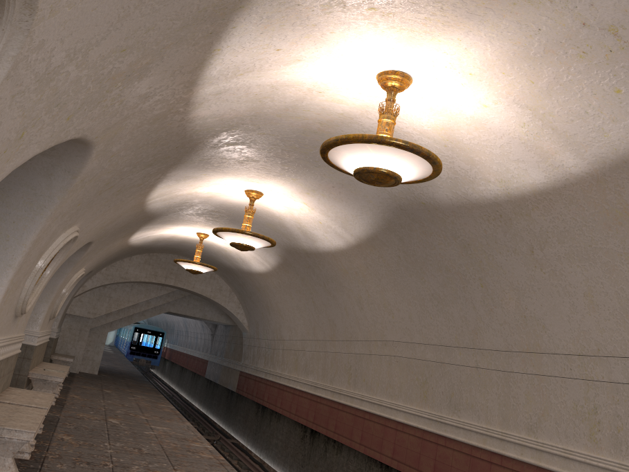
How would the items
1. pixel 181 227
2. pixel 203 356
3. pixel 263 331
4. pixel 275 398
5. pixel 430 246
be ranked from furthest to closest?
pixel 203 356 → pixel 263 331 → pixel 275 398 → pixel 181 227 → pixel 430 246

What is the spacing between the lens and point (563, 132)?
4.96m

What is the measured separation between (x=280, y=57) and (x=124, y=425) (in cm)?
782

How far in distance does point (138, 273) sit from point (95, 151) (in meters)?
13.8

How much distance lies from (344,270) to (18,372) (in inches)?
239

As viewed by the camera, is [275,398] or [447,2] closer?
[447,2]

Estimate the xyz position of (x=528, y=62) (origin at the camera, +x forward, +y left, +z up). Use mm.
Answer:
(4463, -1554, 1260)

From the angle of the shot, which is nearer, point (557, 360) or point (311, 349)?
point (557, 360)

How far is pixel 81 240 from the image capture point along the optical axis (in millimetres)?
8863

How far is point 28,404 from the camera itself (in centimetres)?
714

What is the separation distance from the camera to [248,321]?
18806 millimetres

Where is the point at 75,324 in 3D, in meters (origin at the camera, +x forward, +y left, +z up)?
(18.88, 7.38, -2.72)

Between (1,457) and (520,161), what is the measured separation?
543 cm

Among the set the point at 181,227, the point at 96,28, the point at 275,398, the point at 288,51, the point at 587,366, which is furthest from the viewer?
the point at 275,398

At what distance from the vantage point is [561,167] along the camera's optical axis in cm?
529

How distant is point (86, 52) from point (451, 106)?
10.9 feet

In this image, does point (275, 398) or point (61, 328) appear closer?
point (275, 398)

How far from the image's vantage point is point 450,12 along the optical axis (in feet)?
13.5

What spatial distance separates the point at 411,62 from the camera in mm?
4872

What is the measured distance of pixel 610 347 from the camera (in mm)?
5751

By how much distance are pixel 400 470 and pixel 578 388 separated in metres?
3.78

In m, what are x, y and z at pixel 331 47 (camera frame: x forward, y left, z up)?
(4.67, -0.13, 1.44)

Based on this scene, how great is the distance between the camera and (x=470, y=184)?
20.9 feet
